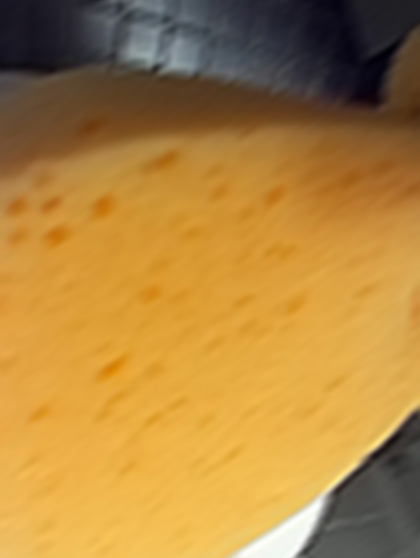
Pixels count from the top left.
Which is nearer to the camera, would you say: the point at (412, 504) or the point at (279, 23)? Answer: The nearer to the camera, of the point at (412, 504) and the point at (279, 23), is the point at (279, 23).
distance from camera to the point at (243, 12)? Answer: The distance from the camera to the point at (243, 12) comes out to 49 centimetres.
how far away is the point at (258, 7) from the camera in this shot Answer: The depth of the point at (258, 7) is 49 centimetres.
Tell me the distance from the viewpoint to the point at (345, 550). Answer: The range from the camera to the point at (345, 550) is 86 centimetres.
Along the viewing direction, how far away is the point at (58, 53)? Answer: The point at (58, 53) appears at a camera distance of 46 centimetres.
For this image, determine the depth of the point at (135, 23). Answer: The point at (135, 23) lies at roughly 46 centimetres from the camera.
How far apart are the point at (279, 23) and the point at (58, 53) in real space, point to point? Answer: The real-world distance between the point at (279, 23) and the point at (58, 53) is approximately 25 centimetres.
